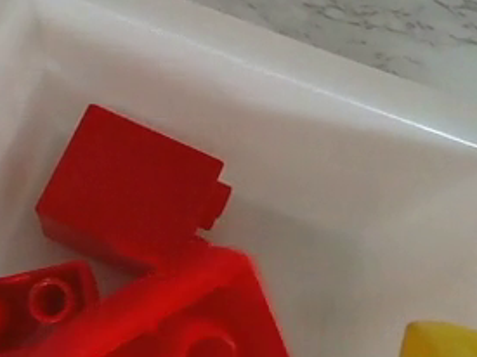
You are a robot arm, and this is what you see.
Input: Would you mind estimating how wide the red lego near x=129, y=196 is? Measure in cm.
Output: 3.9cm
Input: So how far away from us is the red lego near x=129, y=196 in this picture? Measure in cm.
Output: 16.9cm
